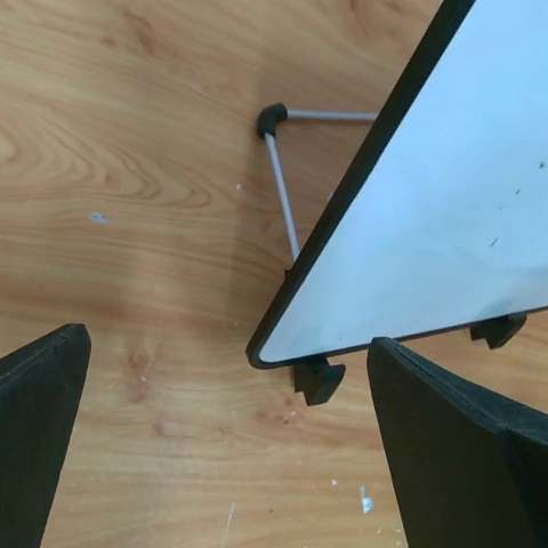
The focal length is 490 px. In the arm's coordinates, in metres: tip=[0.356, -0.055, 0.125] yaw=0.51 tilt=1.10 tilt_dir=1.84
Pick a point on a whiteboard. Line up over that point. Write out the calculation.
Whiteboard: at (523, 177)
Going straight down, the gripper lands at: (133, 348)
Offset right in the picture ≈ 0.119 m
Offset up in the picture ≈ 0.067 m
Picture right, in the arm's axes = (cos(yaw), sin(yaw)) = (cos(0.51), sin(0.51)) = (0.873, 0.488)
Picture up, in the arm's axes = (-sin(yaw), cos(yaw)) = (-0.488, 0.873)
Move = offset right · picture right + offset up · picture up = 0.119 · (0.873, 0.488) + 0.067 · (-0.488, 0.873) = (0.071, 0.117) m
Target = tip + move = (0.356, -0.055) + (0.071, 0.117) = (0.427, 0.062) m
Distance to move = √(0.071² + 0.117²) = 0.137 m
Lined up before the move (within 0.02 m)? 0.137 ≥ 0.02, so no
